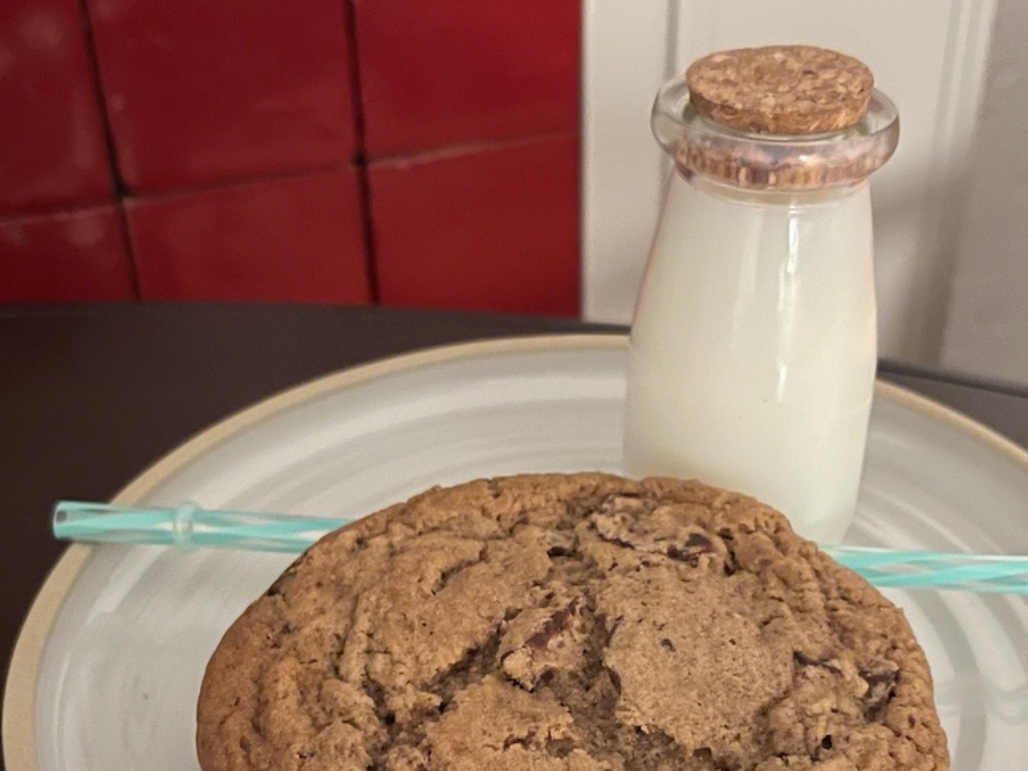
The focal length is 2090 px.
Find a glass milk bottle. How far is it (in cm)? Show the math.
Location: (760, 283)
Opposite edges: (752, 494), (780, 44)
Span in the image = √((780 - 752)² + (494 - 44)²) = 451 px
True span ≈ 9.0 cm
Depth = focal length · true span / span in the image = 2090 · 9.0 / 451 = 41.7 cm
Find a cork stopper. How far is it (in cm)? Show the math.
Location: (780, 88)
Opposite edges: (689, 86), (872, 92)
Span in the image = √((872 - 689)² + (92 - 86)²) = 183 px
True span ≈ 3.5 cm
Depth = focal length · true span / span in the image = 2090 · 3.5 / 183 = 40.0 cm
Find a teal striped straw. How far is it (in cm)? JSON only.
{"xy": [858, 560], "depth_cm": 43.1}
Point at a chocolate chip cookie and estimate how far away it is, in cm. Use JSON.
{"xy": [573, 761], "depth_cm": 35.0}
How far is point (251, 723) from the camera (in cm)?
36.4
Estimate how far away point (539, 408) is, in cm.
50.0
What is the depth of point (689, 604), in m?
0.38
